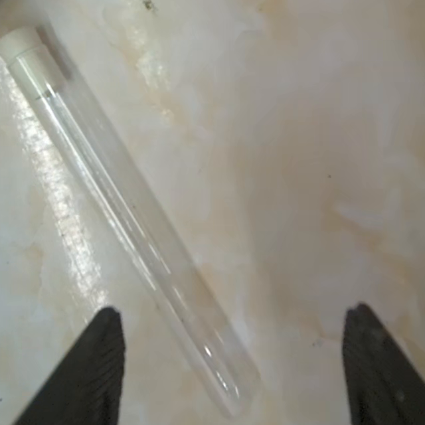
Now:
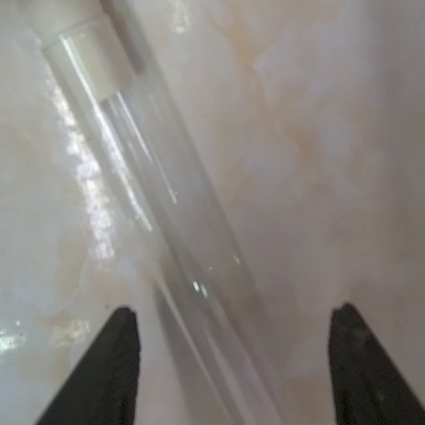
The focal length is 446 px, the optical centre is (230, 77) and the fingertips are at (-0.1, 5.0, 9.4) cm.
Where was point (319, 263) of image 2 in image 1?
[196, 184]
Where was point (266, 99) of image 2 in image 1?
[147, 85]
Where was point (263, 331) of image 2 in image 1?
[168, 235]
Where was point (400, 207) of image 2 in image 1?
[240, 141]
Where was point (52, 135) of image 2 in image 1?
[18, 123]
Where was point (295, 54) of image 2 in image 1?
[161, 55]
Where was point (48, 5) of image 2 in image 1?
[8, 40]
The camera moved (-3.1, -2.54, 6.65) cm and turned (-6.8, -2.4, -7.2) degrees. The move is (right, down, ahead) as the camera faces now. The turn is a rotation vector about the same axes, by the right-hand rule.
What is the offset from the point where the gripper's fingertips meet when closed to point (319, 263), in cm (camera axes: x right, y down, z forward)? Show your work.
Same point in image 1: (196, 184)
Lens distortion: small
Without the rotation = (196, 184) rotated by (6.8, 2.4, 7.2) degrees = (206, 125)
Parallax in y = 125 - 263 = -138 px
Pixels from centre = 125 - 77 = 48 px
Depth = (focal length * move down - pixels from centre * move ahead) / parallax = (446 * (-2.54) - 48 * 6.65) / (-138) = (-1132.84 - 319.2) / (-138) = -1452.04 / (-138) = 10.5 cm
Right of the camera ≈ 2.1 cm
Down from the camera ≈ 4.1 cm
From the fingertips = (right, down, depth) - fingertips = (2.1, 4.1, 10.5) - (-0.1, 5.0, 9.4) = (2.2, -0.9, 1.1) cm
Is that point where the fingertips would close? maybe
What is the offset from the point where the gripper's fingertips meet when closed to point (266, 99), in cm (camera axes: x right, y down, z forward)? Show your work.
Same point in image 1: (147, 85)
Lens distortion: small
Without the rotation = (147, 85) rotated by (6.8, 2.4, 7.2) degrees = (169, 23)
Parallax in x = 169 - 266 = -97 px
Pixels from centre = 169 - 230 = -61 px
Depth = (focal length * move right - pixels from centre * move ahead) / parallax = (446 * (-3.1) - (-61) * 6.65) / (-97) = (-1382.6 - (-405.65)) / (-97) = -976.95 / (-97) = 10.1 cm
Right of the camera = (x - centre x) * depth / focal length = (266 - 230) * 10.1 / 446 = 0.8 cm
Down from the camera = (y - centre y) * depth / focal length = (99 - 77) * 10.1 / 446 = 0.5 cm
From the fingertips = (right, down, depth) - fingertips = (0.8, 0.5, 10.1) - (-0.1, 5.0, 9.4) = (0.9, -4.5, 0.7) cm
Is that point where the fingertips would close? no
